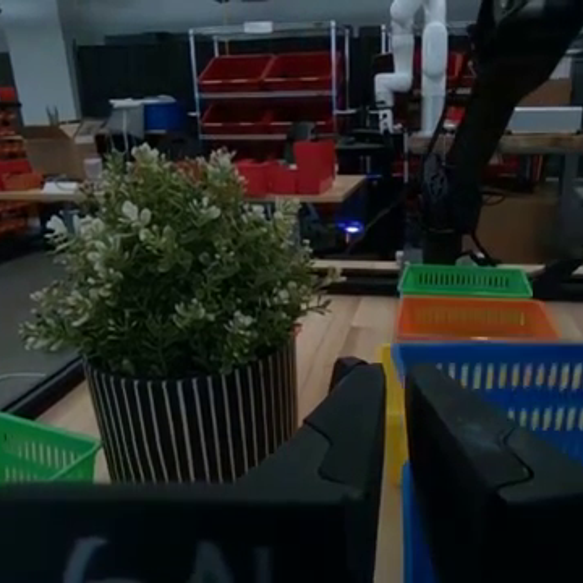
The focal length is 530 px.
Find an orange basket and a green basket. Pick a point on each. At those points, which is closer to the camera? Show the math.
Orange basket: at (436, 316), depth ≈ 57.8 cm
Green basket: at (428, 280), depth ≈ 66.5 cm
Compare the depths: 57.8 < 66.5
Closer: orange basket
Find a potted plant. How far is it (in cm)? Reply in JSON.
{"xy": [180, 297], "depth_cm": 27.4}
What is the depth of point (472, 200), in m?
0.661
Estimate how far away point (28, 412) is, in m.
0.464
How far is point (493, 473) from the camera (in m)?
0.063
